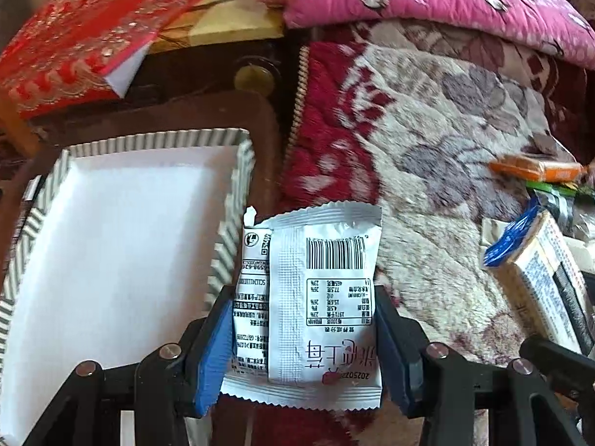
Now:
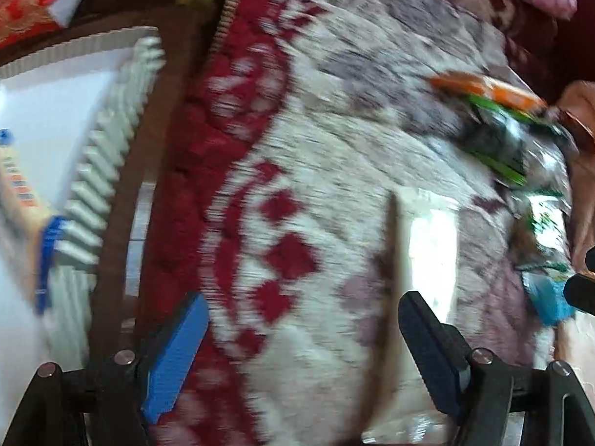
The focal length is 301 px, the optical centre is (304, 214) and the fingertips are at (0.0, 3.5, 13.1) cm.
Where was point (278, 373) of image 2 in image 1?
[384, 437]
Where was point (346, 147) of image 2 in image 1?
[430, 244]
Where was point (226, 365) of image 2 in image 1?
[341, 435]
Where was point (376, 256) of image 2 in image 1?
[459, 337]
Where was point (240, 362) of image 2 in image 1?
[353, 431]
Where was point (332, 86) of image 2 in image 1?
[413, 187]
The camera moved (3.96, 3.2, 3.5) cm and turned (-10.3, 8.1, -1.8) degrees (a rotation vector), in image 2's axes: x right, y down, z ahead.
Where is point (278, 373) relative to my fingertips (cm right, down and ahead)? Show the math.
Same point in image 1: (384, 437)
Lens distortion: too large to triangulate
Depth ≈ 15.2 cm
Right of the camera ≈ -1.4 cm
Down from the camera ≈ 8.9 cm
From the fingertips = (right, down, depth) − fingertips = (-1.4, 8.9, 15.2) − (0.0, 3.5, 13.1) = (-1.4, 5.4, 2.1) cm
Between the fingers? no
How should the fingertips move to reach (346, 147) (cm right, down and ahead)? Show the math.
Same point in image 1: (430, 244)
Lens distortion: too large to triangulate
Depth ≈ 20.7 cm
Right of the camera = (x − centre x) × depth / focal length = (346 − 304) × 20.7 / 301 = 2.9 cm
Down from the camera = (y − centre y) × depth / focal length = (147 − 214) × 20.7 / 301 = -4.6 cm
From the fingertips = (right, down, depth) − fingertips = (2.9, -4.6, 20.7) − (0.0, 3.5, 13.1) = (2.9, -8.1, 7.6) cm
Between the fingers? no
